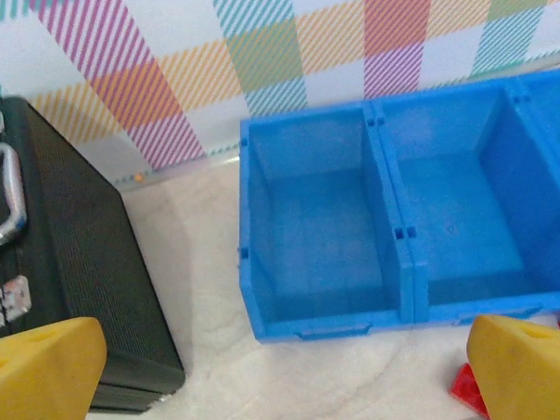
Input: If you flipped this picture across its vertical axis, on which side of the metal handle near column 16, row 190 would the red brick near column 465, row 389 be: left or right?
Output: left
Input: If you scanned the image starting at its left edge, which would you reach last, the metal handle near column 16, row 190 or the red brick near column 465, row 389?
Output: the red brick
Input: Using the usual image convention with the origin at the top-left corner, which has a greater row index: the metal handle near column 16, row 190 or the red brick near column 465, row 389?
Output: the red brick
